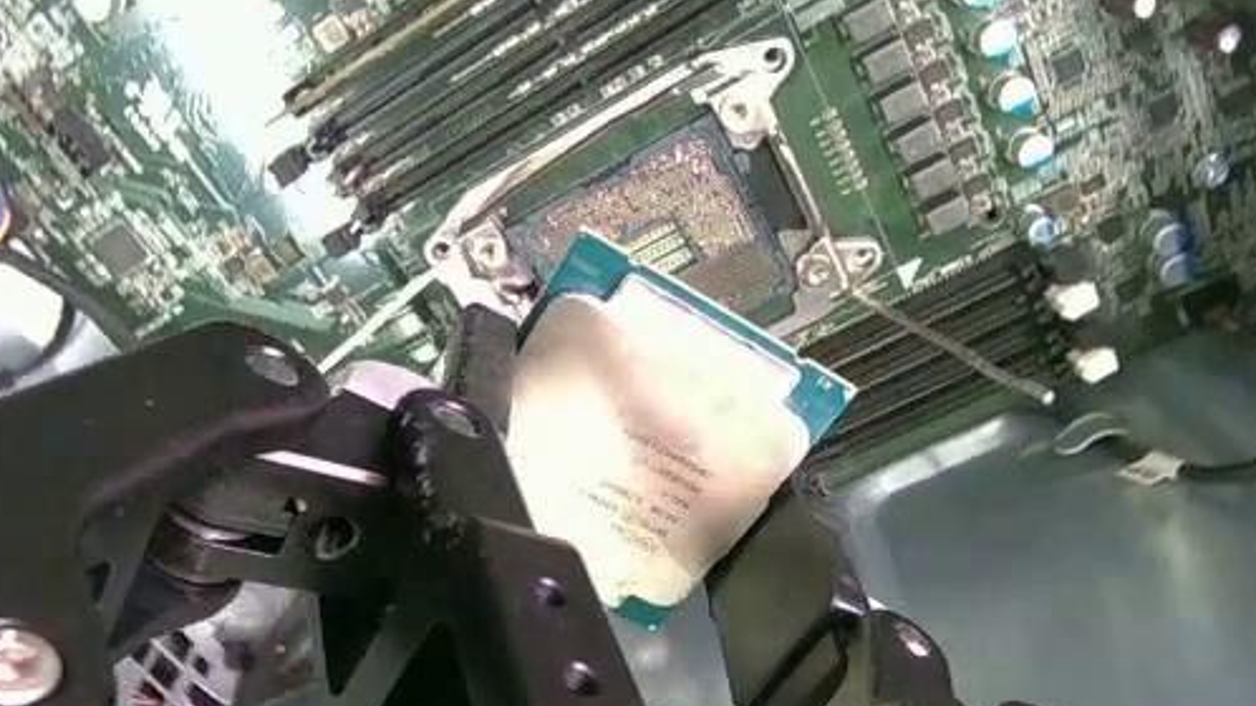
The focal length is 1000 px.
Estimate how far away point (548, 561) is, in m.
0.09
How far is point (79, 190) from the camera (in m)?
0.26
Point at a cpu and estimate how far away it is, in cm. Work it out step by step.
Location: (684, 447)
Edge pixels: (514, 365), (761, 513)
Apparent size = √((761 − 514)² + (513 − 365)²) = 288 px
Real size ≈ 4.2 cm
Distance from the camera = focal length × real size / apparent size = 1000 × 4.2 / 288 = 14.6 cm
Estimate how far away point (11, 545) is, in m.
0.07
